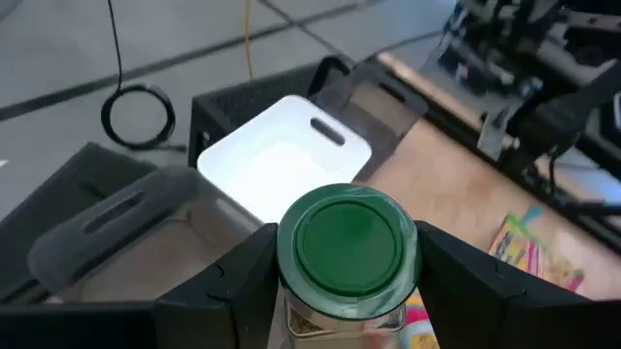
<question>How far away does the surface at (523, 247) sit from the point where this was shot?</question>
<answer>Around 426 millimeters.</answer>
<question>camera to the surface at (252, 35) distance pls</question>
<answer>Around 2328 millimeters.</answer>
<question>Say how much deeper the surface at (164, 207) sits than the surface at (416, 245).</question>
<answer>Around 211 millimeters.</answer>
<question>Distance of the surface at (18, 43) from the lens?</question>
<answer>Around 1516 millimeters.</answer>
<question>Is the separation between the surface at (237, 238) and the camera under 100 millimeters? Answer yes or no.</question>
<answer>No.</answer>
